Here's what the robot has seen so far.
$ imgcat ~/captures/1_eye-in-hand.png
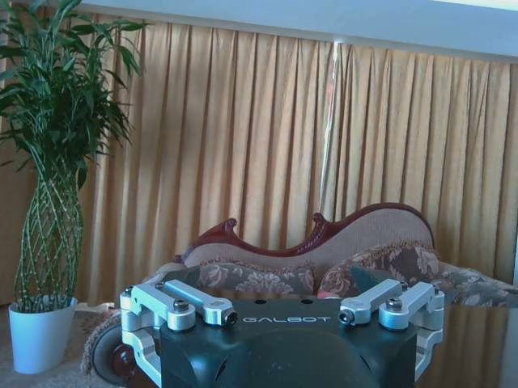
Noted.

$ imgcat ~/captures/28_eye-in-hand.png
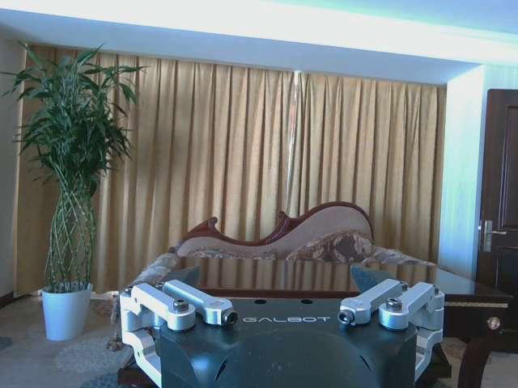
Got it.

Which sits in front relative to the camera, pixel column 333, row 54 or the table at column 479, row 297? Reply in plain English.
Weighing pixel column 333, row 54 against the table at column 479, row 297 for camera distance, the nearer is the table at column 479, row 297.
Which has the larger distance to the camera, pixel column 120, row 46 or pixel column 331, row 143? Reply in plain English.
Comparing pixel column 331, row 143 and pixel column 120, row 46, the more distant object is pixel column 331, row 143.
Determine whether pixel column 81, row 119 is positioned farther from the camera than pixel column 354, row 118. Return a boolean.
false
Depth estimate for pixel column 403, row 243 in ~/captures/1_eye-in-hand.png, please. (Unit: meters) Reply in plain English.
Pixel column 403, row 243 in ~/captures/1_eye-in-hand.png appears at a camera distance of 1.87 metres.
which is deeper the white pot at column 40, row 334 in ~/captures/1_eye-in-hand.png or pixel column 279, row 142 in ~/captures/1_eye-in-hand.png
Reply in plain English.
Between the white pot at column 40, row 334 in ~/captures/1_eye-in-hand.png and pixel column 279, row 142 in ~/captures/1_eye-in-hand.png, the one lying at greater depth is pixel column 279, row 142 in ~/captures/1_eye-in-hand.png.
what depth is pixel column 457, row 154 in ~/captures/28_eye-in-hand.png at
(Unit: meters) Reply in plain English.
Pixel column 457, row 154 in ~/captures/28_eye-in-hand.png lies at roughly 2.81 metres from the camera.
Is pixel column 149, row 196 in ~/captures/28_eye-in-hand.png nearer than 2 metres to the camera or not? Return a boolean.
false
